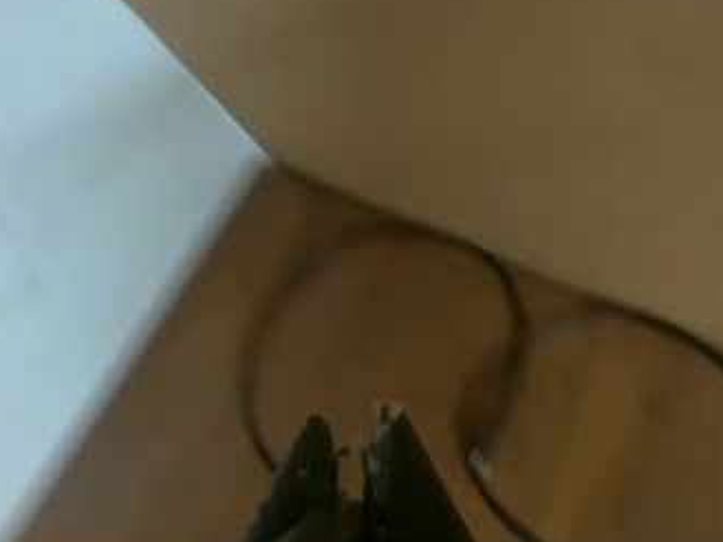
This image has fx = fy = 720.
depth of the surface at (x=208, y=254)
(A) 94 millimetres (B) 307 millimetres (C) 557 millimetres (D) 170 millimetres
C
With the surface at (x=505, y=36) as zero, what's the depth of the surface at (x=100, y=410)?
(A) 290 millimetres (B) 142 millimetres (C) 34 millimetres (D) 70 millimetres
A
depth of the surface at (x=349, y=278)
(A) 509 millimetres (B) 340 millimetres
A
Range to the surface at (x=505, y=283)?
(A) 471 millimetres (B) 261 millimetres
A
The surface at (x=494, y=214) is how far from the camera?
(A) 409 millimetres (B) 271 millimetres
A
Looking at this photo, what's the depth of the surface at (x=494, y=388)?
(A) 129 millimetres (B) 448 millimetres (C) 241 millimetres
B
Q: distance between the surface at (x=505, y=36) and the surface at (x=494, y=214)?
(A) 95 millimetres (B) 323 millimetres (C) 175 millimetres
C
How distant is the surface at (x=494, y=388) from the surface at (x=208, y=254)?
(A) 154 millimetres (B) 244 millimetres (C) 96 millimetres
B
